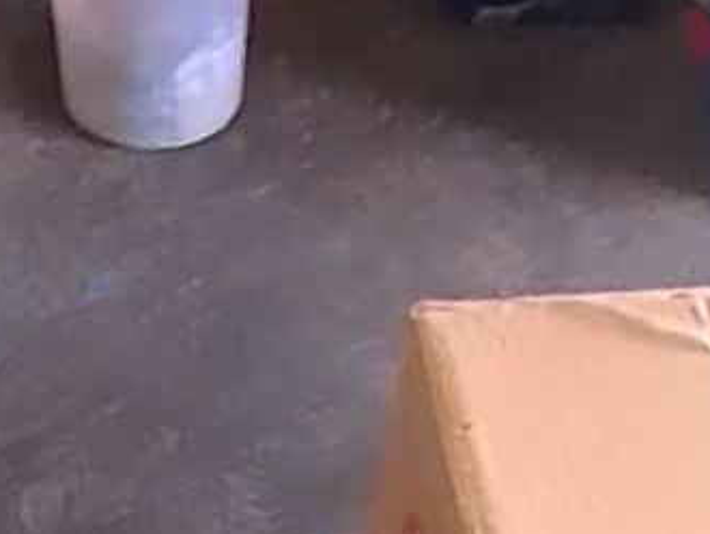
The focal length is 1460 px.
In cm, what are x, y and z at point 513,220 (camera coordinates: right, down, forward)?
(11.6, -3.4, 109.6)

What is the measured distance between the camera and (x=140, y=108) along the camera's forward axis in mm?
1096

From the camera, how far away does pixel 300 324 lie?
3.408ft

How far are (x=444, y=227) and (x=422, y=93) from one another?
0.248 m

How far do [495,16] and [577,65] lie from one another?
4.04 inches

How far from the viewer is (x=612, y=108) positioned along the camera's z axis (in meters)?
1.363

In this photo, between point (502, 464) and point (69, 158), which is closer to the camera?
point (502, 464)

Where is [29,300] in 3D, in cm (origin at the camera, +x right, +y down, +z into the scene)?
(-22.6, 2.3, 100.3)

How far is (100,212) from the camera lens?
3.561 ft

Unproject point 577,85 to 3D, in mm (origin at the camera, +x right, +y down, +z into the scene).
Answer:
(200, -164, 1341)

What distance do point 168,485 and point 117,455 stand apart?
0.040 meters

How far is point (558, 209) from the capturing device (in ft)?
3.759

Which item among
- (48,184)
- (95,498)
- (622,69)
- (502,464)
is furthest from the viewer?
(622,69)

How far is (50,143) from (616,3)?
0.508 m

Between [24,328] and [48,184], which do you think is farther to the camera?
[48,184]

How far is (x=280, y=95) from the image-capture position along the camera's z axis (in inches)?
46.40

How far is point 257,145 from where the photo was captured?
1158mm

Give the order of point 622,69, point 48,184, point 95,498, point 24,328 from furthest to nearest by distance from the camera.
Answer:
point 622,69, point 48,184, point 24,328, point 95,498

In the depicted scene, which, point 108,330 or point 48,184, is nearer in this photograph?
point 108,330

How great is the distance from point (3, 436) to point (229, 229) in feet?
0.820

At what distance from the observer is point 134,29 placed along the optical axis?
3.401 feet

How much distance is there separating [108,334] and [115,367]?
0.095 feet

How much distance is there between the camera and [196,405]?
0.966m
